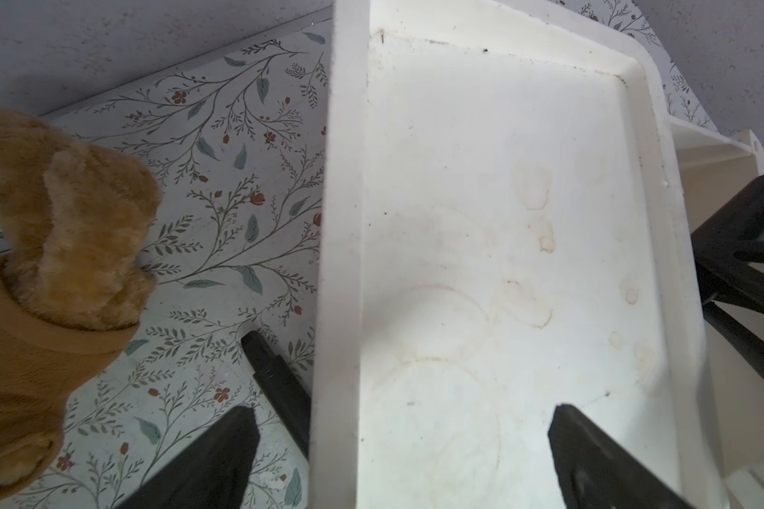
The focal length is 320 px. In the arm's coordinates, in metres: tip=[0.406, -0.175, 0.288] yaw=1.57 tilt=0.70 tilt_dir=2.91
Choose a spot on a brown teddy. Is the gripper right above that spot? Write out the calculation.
Brown teddy: pixel (66, 291)
Going straight down, the gripper lands at: (400, 397)
Gap right in the picture ≈ -0.231 m
Gap up in the picture ≈ 0.046 m
Picture right, in the arm's axes = (cos(yaw), sin(yaw)) = (cos(1.57), sin(1.57)) = (0.001, 1.000)
Picture up, in the arm's axes = (-sin(yaw), cos(yaw)) = (-1.000, 0.001)
Move = gap right × picture right + gap up × picture up = -0.231 × (0.001, 1.000) + 0.046 × (-1.000, 0.001) = (-0.046, -0.231) m
New position = tip + move = (0.406, -0.175) + (-0.046, -0.231) = (0.360, -0.406) m
Length of the move = √((-0.046)² + (-0.231)²) = 0.236 m
Lined up (within 0.02 m)? 0.236 ≥ 0.02, so no
